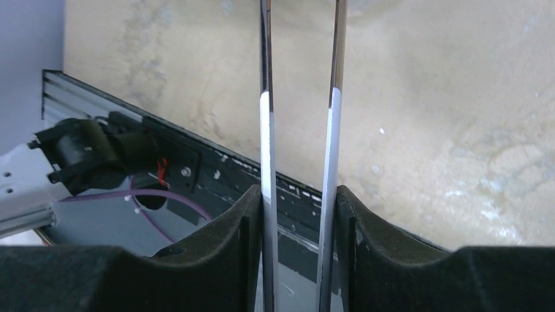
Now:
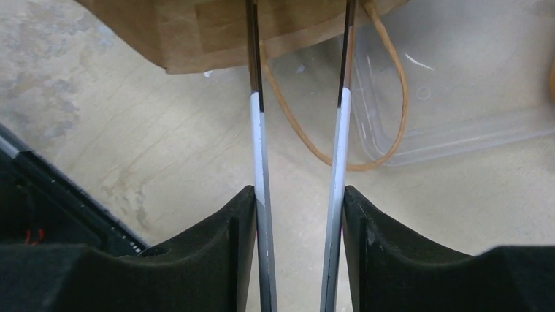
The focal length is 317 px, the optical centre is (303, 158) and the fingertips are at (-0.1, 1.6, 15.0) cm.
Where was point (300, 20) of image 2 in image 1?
out of view
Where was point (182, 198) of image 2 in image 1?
[238, 107]
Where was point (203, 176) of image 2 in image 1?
[245, 85]
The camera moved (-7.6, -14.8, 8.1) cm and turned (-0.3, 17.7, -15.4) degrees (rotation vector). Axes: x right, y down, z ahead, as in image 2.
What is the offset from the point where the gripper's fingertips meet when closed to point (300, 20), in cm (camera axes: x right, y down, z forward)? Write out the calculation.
Match in image 1: out of view, so can't triangulate
Depth by eye ~ 21.1 cm
Right of the camera = (x - centre x) * depth / focal length = (300 - 303) * 21.1 / 317 = -0.2 cm
Down from the camera = (y - centre y) * depth / focal length = (20 - 158) * 21.1 / 317 = -9.2 cm
Offset = (right, down, depth) - fingertips = (-0.2, -9.2, 21.1) - (-0.1, 1.6, 15.0) = (-0.1, -10.8, 6.1) cm
Between the fingers? no
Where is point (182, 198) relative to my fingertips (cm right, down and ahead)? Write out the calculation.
Match in image 1: (238, 107)
Lens distortion: small
Without the rotation = (238, 107) rotated by (0.3, -17.7, 15.4) degrees = (146, 68)
Parallax in y = 68 - 198 = -130 px
Pixels from centre = 68 - 158 = -90 px
Depth = (focal length * move down - pixels from centre * move ahead) / parallax = (317 * (-14.8) - (-90) * 8.1) / (-130) = (-4691.6 - (-729)) / (-130) = -3962.6 / (-130) = 30.5 cm
Right of the camera = (x - centre x) * depth / focal length = (182 - 303) * 30.5 / 317 = -11.6 cm
Down from the camera = (y - centre y) * depth / focal length = (198 - 158) * 30.5 / 317 = 3.8 cm
Offset = (right, down, depth) - fingertips = (-11.6, 3.8, 30.5) - (-0.1, 1.6, 15.0) = (-11.5, 2.2, 15.5) cm
Between the fingers? no
